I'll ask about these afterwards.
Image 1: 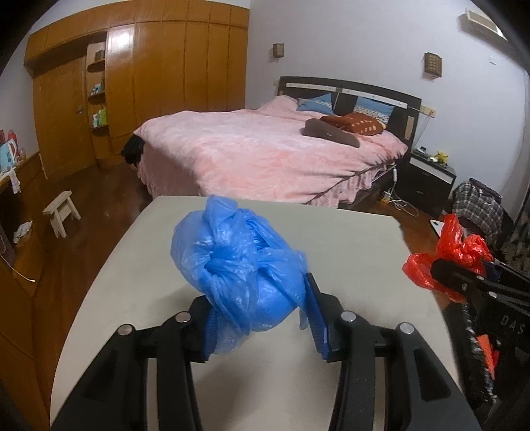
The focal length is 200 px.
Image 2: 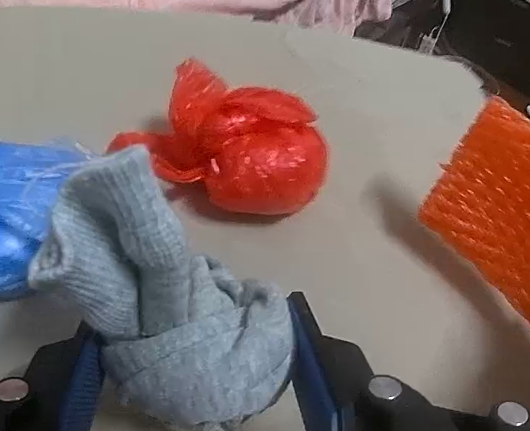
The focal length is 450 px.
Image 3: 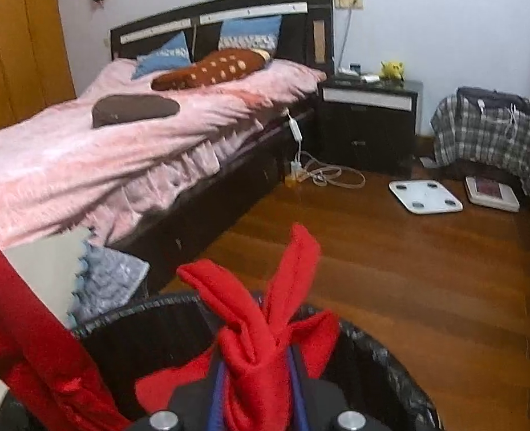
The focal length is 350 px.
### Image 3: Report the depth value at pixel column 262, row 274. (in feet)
3.8ft.

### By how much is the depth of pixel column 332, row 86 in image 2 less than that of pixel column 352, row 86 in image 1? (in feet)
4.8ft.

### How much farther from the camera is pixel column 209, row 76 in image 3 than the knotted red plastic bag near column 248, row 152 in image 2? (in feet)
4.6ft.

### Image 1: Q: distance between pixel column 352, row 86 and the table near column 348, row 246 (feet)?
7.5ft.

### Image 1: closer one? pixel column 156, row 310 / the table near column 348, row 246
Pixel column 156, row 310.

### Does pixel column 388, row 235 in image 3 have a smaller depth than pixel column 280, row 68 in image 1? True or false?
True.

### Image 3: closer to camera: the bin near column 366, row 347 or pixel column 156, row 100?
The bin near column 366, row 347.

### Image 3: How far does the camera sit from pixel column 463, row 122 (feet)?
4.9ft.

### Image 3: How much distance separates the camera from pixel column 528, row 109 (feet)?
4.4ft.

